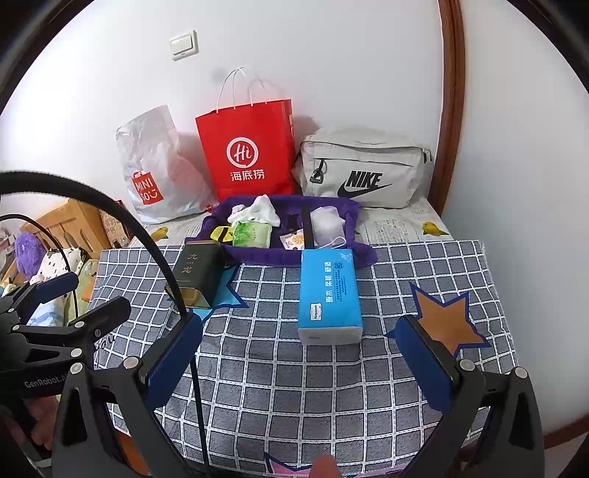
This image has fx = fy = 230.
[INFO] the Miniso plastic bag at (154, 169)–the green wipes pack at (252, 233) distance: 33 cm
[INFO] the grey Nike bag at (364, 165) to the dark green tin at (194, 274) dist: 46 cm
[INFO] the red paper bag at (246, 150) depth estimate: 52 cm
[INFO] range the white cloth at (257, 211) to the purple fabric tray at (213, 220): 12 cm
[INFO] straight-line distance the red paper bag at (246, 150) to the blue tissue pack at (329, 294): 41 cm
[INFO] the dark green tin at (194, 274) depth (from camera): 36 cm
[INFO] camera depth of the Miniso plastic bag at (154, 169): 46 cm
